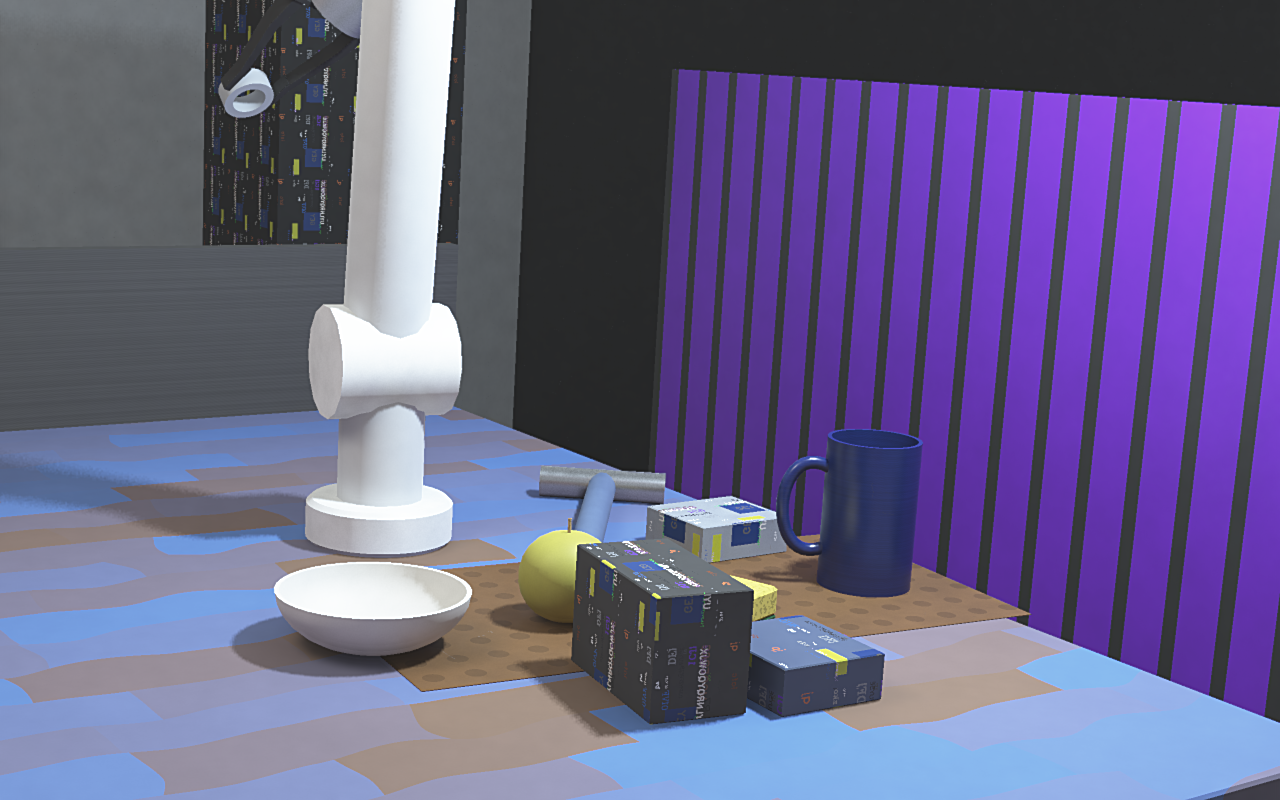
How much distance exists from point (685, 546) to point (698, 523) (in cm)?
2.3

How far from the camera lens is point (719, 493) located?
82.60 inches

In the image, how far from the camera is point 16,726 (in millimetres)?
1011

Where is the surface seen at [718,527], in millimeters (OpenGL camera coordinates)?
(61, -100, -1418)

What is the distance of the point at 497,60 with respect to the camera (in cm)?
555.6

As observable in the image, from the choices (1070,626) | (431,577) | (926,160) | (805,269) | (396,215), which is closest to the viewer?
(431,577)

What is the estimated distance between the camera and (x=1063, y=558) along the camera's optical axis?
1.671 metres

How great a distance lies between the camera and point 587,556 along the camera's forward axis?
1.143 m

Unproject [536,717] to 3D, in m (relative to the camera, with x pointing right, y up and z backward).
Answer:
(-0.061, -0.187, -1.071)

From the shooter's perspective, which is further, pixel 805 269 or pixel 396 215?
pixel 805 269

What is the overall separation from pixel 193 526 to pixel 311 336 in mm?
181

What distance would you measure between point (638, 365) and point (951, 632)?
4.240 m

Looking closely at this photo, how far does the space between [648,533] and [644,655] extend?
1.314ft

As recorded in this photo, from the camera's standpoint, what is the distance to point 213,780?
3.127ft

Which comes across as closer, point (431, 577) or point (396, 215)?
point (431, 577)

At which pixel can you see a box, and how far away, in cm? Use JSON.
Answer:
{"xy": [662, 629], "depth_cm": 105.8}

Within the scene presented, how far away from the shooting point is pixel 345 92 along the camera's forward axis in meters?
2.490

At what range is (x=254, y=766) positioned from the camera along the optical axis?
0.974 meters
